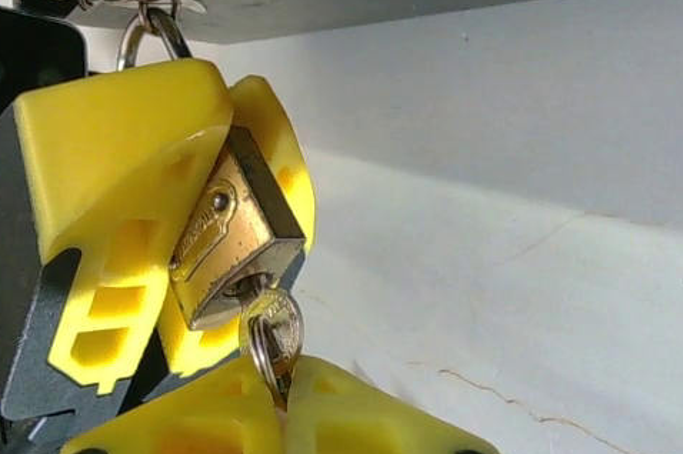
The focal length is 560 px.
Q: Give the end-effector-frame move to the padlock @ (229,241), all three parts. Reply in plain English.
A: 0.9cm to the left, 2.3cm up and 0.9cm forward, relative to the hand.
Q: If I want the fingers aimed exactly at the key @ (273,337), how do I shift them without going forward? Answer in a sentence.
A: Slide 0.1cm to the left and 1.2cm up.
